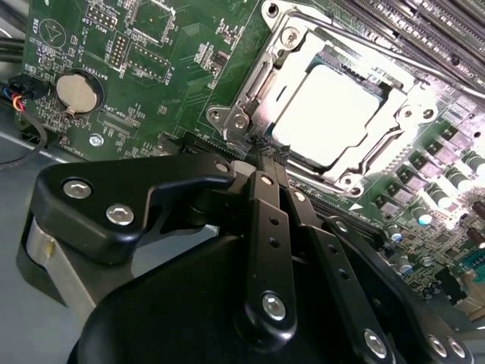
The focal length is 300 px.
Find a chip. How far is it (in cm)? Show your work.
Position in the image: (327, 114)
Opposite edges: (302, 156), (352, 80)
Size in pixels = √((352 − 302)² + (156 − 80)²) = 91 px
Physical size ≈ 4.4 cm
Distance from the camera = focal length × physical size / size in pixels = 300 × 4.4 / 91 = 14.5 cm
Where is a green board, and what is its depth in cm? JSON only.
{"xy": [175, 84], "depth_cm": 15.0}
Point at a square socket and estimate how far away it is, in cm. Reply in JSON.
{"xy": [250, 91], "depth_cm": 14.4}
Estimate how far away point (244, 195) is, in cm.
11.4
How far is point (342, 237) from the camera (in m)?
0.11
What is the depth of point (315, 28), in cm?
13.1
